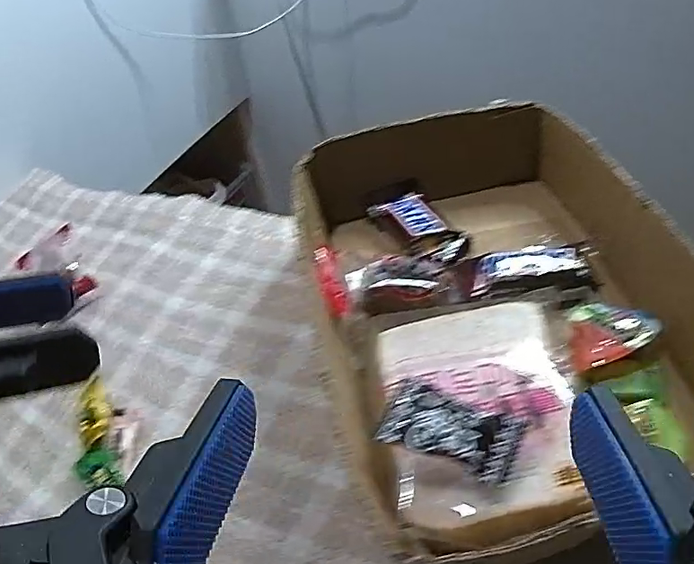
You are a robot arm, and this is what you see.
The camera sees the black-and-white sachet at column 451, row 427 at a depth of 7.5 inches.
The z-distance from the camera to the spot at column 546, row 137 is 13.3 inches.
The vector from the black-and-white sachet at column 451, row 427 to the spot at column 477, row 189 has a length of 8.6 inches.
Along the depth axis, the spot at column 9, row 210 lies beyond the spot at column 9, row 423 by 6.9 inches.
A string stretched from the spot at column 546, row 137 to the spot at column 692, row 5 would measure 13.1 inches.
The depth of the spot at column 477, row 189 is 14.5 inches.
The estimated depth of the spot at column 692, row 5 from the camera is 18.0 inches.
